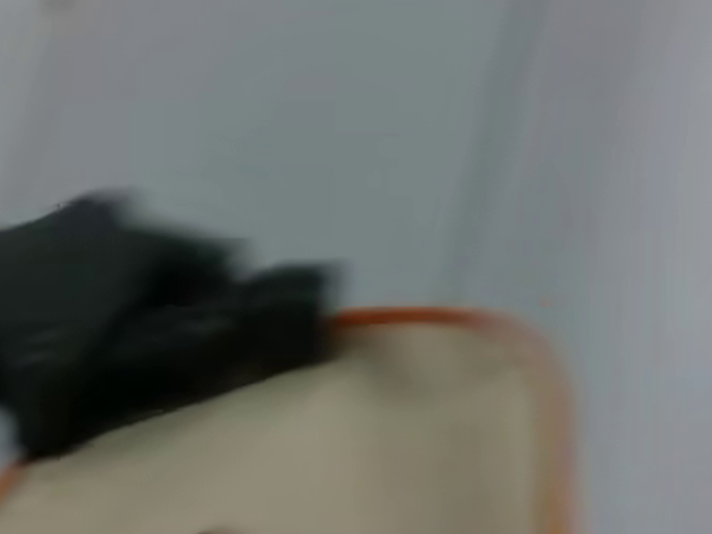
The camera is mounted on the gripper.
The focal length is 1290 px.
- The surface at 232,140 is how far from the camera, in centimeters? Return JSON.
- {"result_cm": 85.4}
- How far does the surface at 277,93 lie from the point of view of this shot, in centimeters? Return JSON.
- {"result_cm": 85.1}
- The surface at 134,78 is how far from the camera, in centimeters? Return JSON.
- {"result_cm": 86.8}
